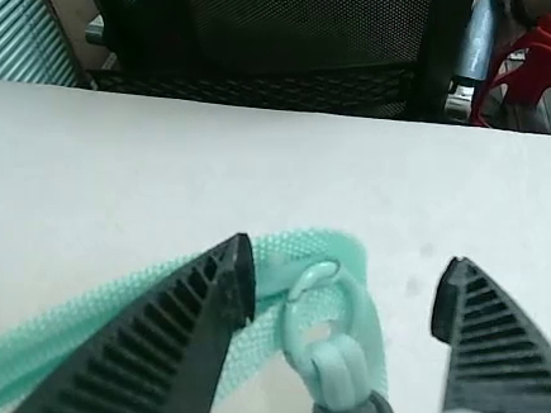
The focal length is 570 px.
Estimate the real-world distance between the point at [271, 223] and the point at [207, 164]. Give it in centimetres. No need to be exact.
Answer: 5 cm
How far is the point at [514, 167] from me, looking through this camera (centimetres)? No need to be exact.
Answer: 31 cm
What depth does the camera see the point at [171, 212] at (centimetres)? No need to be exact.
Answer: 30 cm
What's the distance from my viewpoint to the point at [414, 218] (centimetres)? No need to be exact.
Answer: 30 cm
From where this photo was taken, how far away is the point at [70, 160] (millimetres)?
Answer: 315 mm
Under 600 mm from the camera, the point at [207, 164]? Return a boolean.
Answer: true
